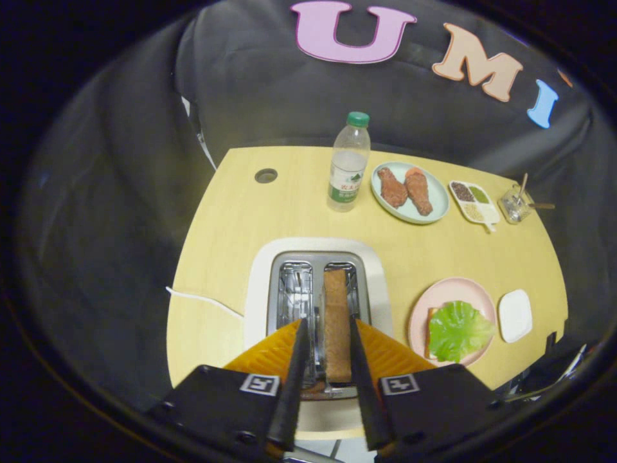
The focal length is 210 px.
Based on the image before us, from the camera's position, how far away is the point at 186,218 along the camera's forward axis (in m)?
0.677

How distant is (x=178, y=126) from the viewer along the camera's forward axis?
0.539 meters

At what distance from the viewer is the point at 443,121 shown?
1.721 ft

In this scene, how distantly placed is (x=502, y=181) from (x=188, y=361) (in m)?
1.194

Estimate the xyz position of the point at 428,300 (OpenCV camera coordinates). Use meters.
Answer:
(0.205, 0.138, 0.305)

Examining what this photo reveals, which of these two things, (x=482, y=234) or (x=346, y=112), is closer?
(x=482, y=234)

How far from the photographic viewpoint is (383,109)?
1.772 ft

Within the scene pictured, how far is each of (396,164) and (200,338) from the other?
0.653 meters

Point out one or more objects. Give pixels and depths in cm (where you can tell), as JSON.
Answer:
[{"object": "small glass jar", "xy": [515, 205]}, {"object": "divided tray", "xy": [475, 203], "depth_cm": 45.5}]

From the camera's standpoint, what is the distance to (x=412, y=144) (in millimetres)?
645

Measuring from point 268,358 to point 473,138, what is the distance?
0.930 metres

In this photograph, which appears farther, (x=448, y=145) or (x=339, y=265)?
(x=448, y=145)

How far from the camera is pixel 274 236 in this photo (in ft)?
1.331

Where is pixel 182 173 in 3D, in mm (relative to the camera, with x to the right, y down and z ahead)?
(-454, -238, 630)

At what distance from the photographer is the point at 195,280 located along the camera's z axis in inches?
13.80

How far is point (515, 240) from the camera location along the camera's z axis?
0.399 m

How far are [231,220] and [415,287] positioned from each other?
398mm

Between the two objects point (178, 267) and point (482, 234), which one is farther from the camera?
point (482, 234)
